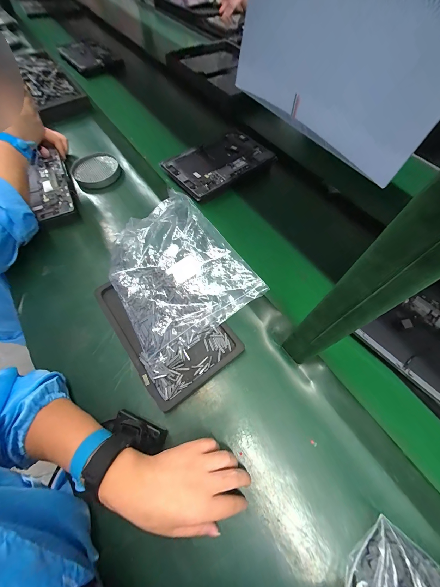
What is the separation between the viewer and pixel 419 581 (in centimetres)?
25.6

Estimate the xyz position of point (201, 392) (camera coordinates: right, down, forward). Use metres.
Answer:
(-0.029, 0.154, 0.365)

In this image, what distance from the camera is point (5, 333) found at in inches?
28.81

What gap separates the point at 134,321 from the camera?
0.39 meters

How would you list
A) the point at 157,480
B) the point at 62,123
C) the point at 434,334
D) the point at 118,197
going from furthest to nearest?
the point at 62,123
the point at 118,197
the point at 434,334
the point at 157,480

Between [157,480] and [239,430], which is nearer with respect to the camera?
[157,480]

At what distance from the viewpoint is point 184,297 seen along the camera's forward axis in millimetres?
403

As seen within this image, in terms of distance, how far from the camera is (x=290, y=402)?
354mm

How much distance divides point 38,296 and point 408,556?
0.66 m

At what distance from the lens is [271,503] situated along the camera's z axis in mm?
304

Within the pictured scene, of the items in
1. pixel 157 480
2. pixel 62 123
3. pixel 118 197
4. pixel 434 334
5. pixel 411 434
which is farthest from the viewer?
pixel 62 123

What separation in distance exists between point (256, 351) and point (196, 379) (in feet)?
0.36

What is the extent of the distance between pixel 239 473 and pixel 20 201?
0.57 metres

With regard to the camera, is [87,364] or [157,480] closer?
[157,480]

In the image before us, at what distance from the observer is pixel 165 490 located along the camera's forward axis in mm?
253

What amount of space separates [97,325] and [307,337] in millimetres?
347

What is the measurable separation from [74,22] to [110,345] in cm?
171.0

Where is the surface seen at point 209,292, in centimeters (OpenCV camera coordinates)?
(-1.9, -0.2, 40.3)

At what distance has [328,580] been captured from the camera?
10.76 inches

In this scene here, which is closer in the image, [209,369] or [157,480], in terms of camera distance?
[157,480]

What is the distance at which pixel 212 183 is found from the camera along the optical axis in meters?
0.56

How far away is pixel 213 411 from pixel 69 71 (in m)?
1.08

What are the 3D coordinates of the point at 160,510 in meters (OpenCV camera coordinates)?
(-0.062, 0.226, 0.244)
